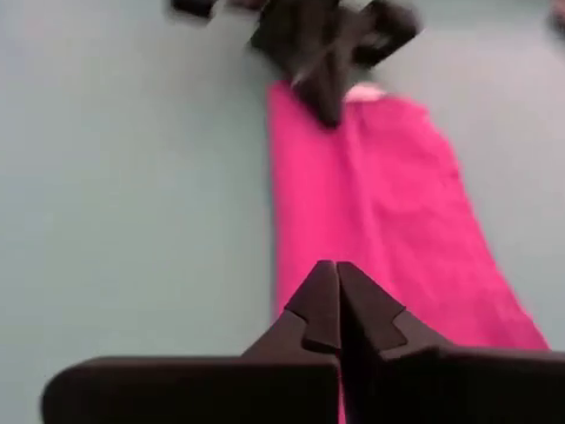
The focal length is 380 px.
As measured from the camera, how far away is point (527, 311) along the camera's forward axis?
0.693 feet

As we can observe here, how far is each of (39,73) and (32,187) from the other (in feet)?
0.36

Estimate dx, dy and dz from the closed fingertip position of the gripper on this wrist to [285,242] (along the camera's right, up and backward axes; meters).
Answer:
(-0.012, 0.002, -0.102)

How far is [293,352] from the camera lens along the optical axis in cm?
5.9

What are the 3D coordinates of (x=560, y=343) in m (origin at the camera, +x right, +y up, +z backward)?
(0.152, -0.072, -0.201)

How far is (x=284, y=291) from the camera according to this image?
191mm

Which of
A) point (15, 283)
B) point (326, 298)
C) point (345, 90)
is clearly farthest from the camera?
point (345, 90)

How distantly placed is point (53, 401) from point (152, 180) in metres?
0.20

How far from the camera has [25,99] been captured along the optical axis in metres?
0.24

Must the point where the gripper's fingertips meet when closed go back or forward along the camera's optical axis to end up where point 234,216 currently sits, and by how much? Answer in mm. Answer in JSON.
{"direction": "forward", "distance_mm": 108}

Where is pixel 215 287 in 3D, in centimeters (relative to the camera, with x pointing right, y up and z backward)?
(-3.2, -3.6, -18.4)

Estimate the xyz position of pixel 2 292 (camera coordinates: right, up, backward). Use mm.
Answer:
(-117, -34, -162)

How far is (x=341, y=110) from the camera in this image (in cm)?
28.7

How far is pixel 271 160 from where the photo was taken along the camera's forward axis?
25.5 centimetres

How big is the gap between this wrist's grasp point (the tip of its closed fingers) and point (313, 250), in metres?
0.10

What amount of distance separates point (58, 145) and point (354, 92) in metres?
0.22

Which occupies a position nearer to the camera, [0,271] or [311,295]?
[311,295]

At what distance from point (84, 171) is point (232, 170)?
8.4 centimetres

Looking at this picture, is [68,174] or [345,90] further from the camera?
[345,90]

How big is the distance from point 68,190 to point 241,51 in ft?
0.67

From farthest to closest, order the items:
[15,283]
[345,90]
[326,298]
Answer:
[345,90], [15,283], [326,298]

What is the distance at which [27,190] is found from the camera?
0.652 feet

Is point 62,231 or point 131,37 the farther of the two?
point 131,37

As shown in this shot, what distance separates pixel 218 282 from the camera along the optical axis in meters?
0.19

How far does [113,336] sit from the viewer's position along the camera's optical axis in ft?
0.52

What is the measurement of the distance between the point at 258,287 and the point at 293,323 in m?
0.12

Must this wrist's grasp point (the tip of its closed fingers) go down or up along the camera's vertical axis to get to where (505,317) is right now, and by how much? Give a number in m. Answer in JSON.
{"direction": "down", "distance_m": 0.039}
